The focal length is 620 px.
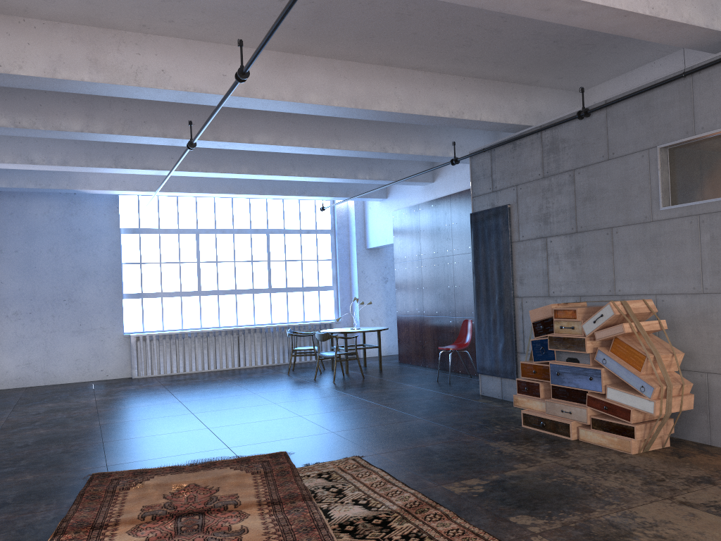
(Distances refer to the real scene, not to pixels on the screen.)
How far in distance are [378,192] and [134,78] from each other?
25.6ft

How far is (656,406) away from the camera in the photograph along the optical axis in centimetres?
510

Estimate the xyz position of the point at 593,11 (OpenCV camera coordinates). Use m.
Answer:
(1.52, -2.01, 4.60)

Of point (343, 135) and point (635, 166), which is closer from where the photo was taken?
point (635, 166)

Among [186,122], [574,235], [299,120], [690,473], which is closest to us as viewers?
[690,473]

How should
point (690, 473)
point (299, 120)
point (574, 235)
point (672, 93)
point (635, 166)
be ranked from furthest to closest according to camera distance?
point (299, 120), point (574, 235), point (635, 166), point (672, 93), point (690, 473)

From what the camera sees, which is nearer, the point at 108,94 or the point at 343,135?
the point at 108,94

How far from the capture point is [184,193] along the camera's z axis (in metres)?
11.5

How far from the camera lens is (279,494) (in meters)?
4.52

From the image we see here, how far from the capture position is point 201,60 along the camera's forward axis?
6019 millimetres

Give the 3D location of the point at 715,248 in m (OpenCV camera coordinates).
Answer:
(2.82, -0.31, 5.37)

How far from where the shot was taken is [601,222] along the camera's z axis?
21.4 ft

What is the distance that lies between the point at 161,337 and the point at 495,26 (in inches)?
366

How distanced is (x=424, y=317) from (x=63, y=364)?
698 cm

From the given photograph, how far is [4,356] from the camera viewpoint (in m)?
11.5

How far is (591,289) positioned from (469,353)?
13.8 feet

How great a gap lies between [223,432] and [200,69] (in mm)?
3818

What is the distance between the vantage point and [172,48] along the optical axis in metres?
5.90

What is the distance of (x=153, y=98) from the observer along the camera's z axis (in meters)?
6.12

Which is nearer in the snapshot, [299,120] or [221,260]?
[299,120]

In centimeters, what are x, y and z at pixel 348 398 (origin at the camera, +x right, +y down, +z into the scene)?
(-55, 161, 879)

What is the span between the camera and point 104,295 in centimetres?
1230

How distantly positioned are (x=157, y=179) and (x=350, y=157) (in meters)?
3.56
